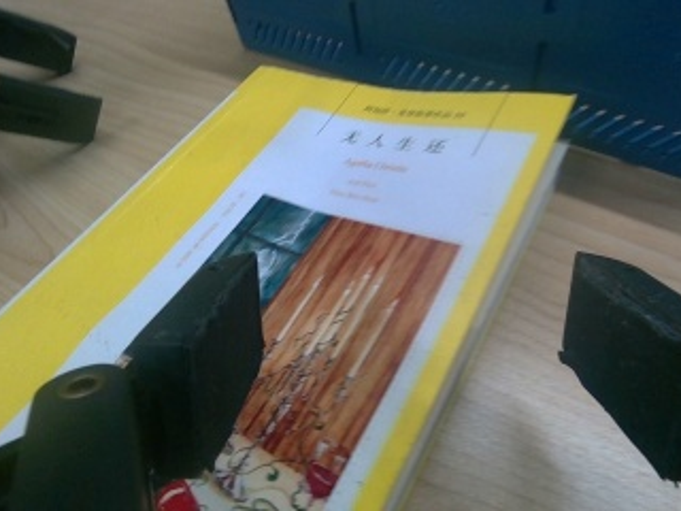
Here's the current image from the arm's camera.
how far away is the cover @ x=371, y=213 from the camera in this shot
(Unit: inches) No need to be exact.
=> 6 inches
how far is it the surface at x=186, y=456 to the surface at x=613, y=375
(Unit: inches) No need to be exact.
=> 3 inches
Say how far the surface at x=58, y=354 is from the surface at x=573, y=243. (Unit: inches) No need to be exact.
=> 7 inches
